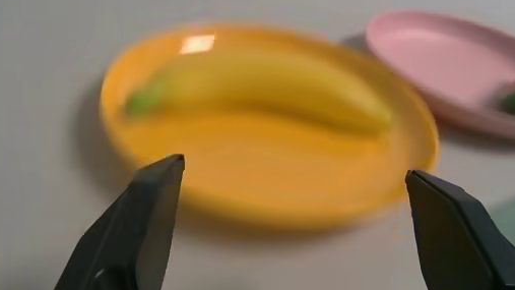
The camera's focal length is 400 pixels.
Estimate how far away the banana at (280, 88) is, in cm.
26.0
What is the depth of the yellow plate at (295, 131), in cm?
22.4
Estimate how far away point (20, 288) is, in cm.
15.4
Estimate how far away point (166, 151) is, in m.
0.218
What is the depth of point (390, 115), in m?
0.256
